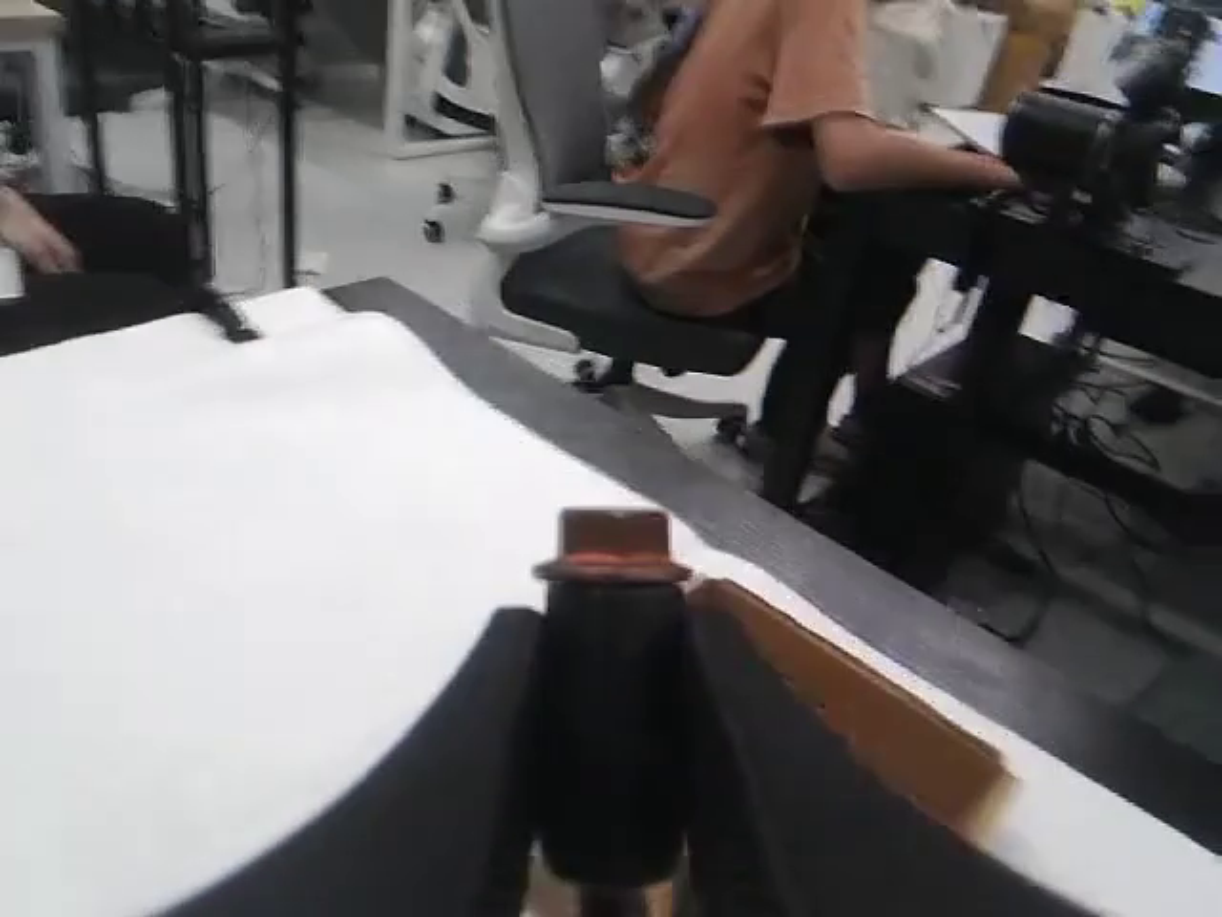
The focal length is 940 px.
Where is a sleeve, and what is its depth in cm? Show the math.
Location: (821, 33)
Edges: (774, 63), (862, 63)
Span in the image = 862 − 774 = 88 px
Physical span ≈ 10.9 cm
Distance = focal length × physical span ÷ span in the image = 940 × 10.9 ÷ 88 = 116.4 cm
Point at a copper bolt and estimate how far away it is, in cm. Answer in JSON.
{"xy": [608, 545], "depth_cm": 11.5}
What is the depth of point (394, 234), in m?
2.70
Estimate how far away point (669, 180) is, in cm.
135.4
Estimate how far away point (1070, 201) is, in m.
1.09
